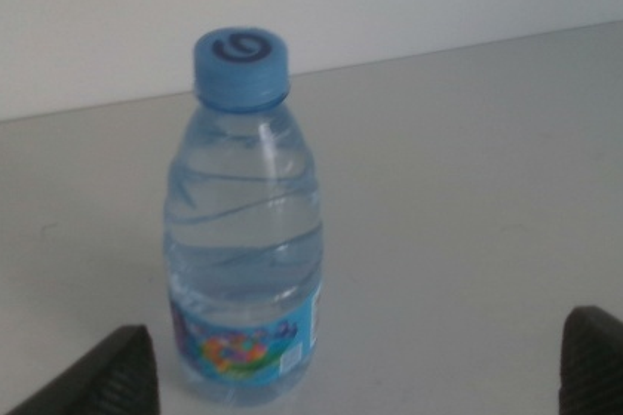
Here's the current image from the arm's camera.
Input: If y increases upward from the bottom of the image, is the y of the blue-capped bottle at (241,209) minus the y of the blue cap at (241,54) negative or positive?
Output: negative
Input: When handing tools across in bottom-to-top image order, which of the blue-capped bottle at (241,209) or the blue cap at (241,54) passes over last?
Output: the blue cap
